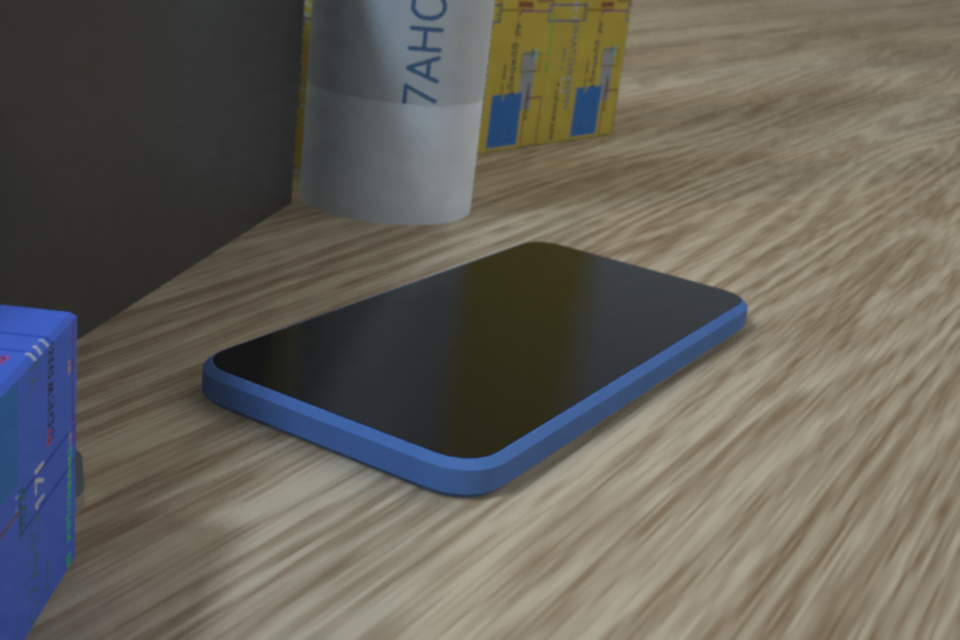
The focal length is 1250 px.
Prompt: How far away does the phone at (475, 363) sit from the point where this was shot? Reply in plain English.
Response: From the viewpoint of this photo, the phone at (475, 363) is 28.0 cm away.

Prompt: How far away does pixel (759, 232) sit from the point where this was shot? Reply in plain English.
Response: From the viewpoint of this photo, pixel (759, 232) is 46.0 cm away.

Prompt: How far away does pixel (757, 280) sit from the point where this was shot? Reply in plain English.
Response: From the viewpoint of this photo, pixel (757, 280) is 40.0 cm away.

